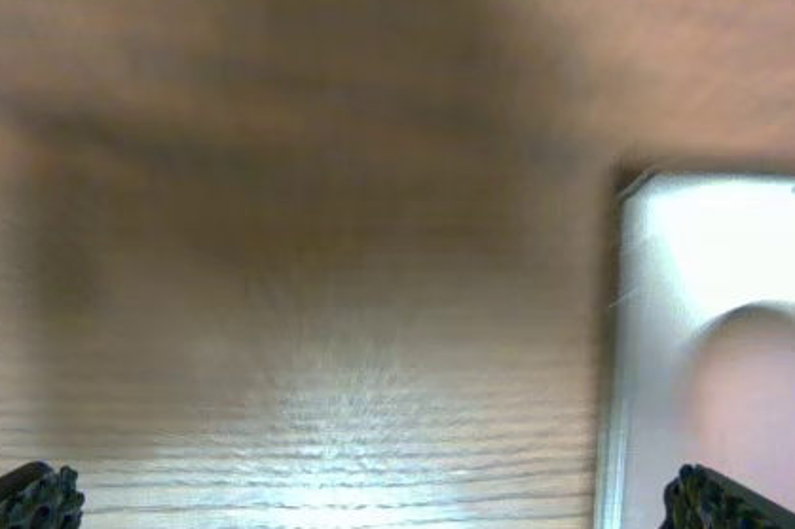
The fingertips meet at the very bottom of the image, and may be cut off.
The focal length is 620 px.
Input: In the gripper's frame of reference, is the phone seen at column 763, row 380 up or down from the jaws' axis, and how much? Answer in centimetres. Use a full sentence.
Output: The up/down move of the end effector in its own frame that lines it up with the phone seen at column 763, row 380 is 2.5 cm down.
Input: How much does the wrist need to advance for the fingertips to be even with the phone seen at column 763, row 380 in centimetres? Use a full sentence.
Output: Depth-wise, along the approach, the phone seen at column 763, row 380 lies in front of the fingers by 6.9 cm.
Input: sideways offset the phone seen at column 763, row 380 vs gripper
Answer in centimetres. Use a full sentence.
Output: The left/right gap between the gripper fingers and the phone seen at column 763, row 380 measures 10.9 cm to the right.
